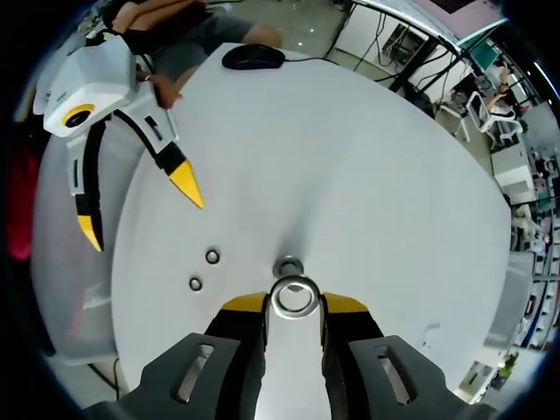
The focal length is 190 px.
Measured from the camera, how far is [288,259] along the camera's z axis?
8.10 inches

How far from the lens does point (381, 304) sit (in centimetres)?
22.6

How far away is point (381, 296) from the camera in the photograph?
22.7 centimetres

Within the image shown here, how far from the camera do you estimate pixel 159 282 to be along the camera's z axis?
197 millimetres

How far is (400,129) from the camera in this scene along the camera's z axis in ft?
0.879

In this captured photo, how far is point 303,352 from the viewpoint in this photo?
0.674 ft

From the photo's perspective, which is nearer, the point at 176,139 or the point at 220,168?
the point at 176,139

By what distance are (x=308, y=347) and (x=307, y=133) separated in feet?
0.984

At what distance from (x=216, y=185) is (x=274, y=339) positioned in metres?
0.214

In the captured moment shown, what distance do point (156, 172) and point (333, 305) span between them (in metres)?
0.268

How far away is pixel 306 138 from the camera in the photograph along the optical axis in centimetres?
24.2

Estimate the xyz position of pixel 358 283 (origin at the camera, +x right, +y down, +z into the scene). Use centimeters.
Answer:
(9.8, 9.3, 22.6)

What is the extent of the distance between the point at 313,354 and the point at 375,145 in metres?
0.327

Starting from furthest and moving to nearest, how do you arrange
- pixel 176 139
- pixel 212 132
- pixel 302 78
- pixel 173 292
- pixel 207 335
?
pixel 302 78 → pixel 212 132 → pixel 173 292 → pixel 176 139 → pixel 207 335

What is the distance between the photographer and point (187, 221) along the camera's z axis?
8.36 inches

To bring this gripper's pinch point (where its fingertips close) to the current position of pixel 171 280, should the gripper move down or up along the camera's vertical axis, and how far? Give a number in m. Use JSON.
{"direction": "down", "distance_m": 0.026}

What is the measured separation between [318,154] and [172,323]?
313 millimetres

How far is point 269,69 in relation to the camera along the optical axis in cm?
25.5

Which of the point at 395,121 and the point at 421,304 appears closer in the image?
the point at 421,304

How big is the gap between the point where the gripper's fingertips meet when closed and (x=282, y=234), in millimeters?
105

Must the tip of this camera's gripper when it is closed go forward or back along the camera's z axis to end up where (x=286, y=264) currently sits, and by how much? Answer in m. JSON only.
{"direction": "forward", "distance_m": 0.074}

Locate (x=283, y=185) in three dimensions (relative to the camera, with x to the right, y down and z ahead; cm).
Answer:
(-0.2, -3.6, 23.1)

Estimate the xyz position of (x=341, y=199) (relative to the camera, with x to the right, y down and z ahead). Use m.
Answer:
(0.074, -0.018, 0.237)

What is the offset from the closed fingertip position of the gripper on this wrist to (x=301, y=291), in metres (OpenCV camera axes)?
(0.016, 0.035, 0.091)

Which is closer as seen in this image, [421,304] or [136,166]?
[136,166]

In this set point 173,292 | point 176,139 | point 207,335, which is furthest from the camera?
point 173,292

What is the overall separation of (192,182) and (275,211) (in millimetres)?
106
